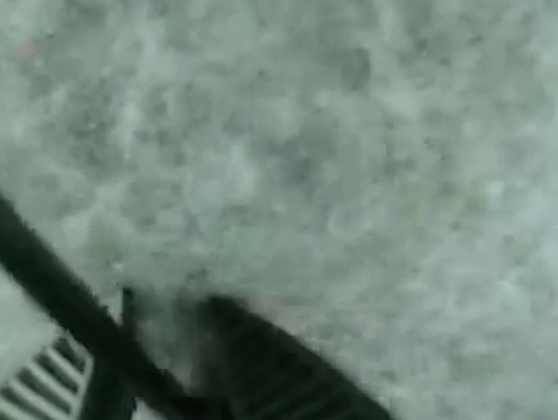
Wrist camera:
### Range to point (88, 37), in millimeters? Answer in JSON.
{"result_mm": 91}

### I'm wondering how far point (243, 32) is from point (88, 37). (in millimeters) Answer in JSON.
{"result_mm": 18}

### Distance of point (178, 115) from the lens, in millimeters? Answer in JSON.
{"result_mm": 96}

### how far between point (360, 255) and point (504, 155)
(in millimeters) Answer in JSON.
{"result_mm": 22}

### Work out how far point (397, 315) is from the camera's viewpoint. (in millimeters) Answer in JSON.
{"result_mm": 113}

### Let me know the depth of point (360, 255). (in millimeters) Answer in JSON.
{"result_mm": 108}

